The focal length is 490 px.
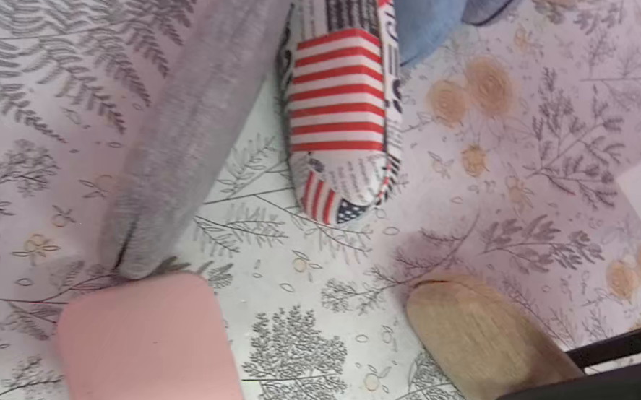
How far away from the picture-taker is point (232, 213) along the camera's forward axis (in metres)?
0.249

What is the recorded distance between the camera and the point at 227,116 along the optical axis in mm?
197

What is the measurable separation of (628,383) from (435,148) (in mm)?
163

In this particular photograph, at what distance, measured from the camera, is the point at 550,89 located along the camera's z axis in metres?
0.393

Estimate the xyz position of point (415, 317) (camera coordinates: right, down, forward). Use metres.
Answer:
(0.050, 0.062, 0.272)

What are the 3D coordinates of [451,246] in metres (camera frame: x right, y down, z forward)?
(0.077, 0.029, 0.313)

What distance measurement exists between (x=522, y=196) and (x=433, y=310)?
0.128 meters

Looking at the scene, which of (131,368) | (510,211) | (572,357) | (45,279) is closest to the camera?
(131,368)

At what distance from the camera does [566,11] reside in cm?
42.5

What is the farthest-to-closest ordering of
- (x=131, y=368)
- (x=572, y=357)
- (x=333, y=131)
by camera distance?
1. (x=572, y=357)
2. (x=333, y=131)
3. (x=131, y=368)

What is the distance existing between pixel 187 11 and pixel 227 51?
84mm

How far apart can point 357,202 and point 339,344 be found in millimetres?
76

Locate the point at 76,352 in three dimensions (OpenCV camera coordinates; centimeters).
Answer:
(-9.4, 5.5, 16.8)

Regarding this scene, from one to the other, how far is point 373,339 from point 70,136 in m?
0.186

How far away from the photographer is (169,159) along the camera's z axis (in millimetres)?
178

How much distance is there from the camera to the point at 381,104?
0.233 metres

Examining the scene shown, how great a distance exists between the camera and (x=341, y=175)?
234 mm

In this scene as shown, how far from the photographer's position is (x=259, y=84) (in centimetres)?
22.2

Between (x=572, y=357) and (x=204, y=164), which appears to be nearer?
(x=204, y=164)

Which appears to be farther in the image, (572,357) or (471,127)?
(471,127)

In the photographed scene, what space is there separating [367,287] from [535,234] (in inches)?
5.37

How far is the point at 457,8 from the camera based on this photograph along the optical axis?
282mm

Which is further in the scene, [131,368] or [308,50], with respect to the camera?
[308,50]
